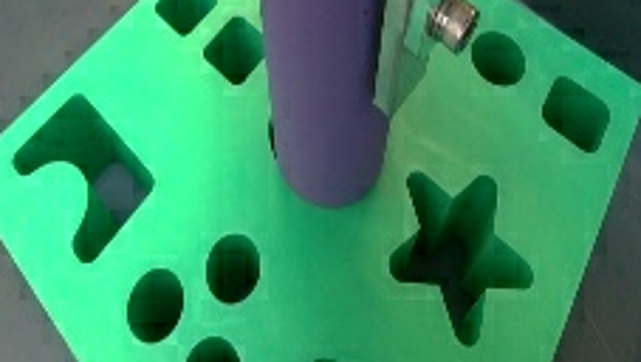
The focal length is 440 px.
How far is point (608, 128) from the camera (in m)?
0.197
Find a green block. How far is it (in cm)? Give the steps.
Location: (512, 123)
Edges: (17, 120), (565, 317)
Size in pixels = sqrt((565 - 17)^2 + (317 - 120)^2) = 582 px
True size ≈ 24.2 cm
Distance = focal length * true size / size in pixels = 440 * 24.2 / 582 = 18.3 cm
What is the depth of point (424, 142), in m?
0.196
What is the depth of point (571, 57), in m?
0.215
